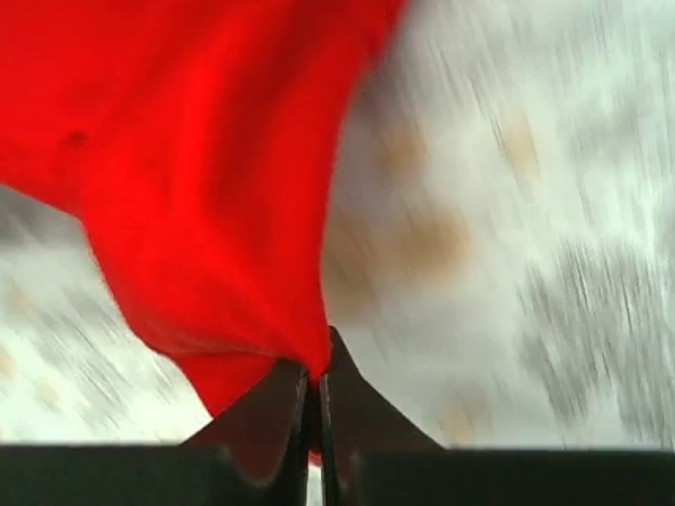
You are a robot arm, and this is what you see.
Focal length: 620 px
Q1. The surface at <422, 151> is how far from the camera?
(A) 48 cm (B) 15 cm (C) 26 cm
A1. (C) 26 cm

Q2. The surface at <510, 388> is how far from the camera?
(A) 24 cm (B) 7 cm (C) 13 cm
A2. (A) 24 cm

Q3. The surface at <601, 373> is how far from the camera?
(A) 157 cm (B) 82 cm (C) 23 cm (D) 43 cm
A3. (C) 23 cm

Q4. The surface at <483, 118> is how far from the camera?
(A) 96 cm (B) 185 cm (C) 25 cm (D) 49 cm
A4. (C) 25 cm

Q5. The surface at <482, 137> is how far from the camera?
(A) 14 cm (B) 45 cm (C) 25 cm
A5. (C) 25 cm

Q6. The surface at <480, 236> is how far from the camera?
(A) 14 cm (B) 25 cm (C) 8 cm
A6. (B) 25 cm

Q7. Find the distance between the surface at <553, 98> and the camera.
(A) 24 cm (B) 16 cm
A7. (A) 24 cm

